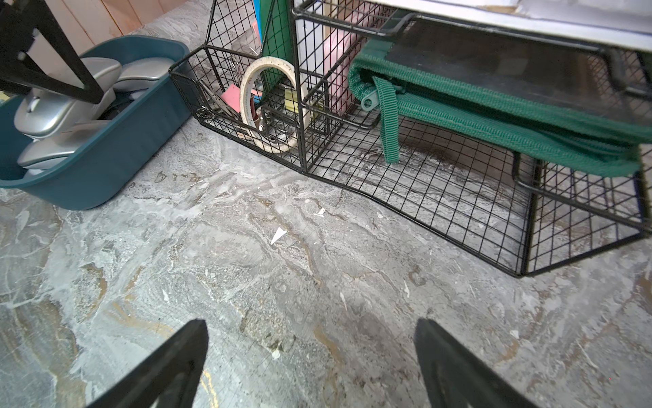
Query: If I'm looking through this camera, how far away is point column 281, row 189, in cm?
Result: Approximately 26.0 centimetres
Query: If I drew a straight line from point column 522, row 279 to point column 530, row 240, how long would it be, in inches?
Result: Approximately 1.5 inches
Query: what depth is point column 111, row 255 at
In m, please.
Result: Approximately 0.233 metres
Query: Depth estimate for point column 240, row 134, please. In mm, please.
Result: Approximately 298 millimetres
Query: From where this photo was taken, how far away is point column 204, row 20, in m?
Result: Approximately 0.524 metres
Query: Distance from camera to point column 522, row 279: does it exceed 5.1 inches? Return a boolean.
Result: True
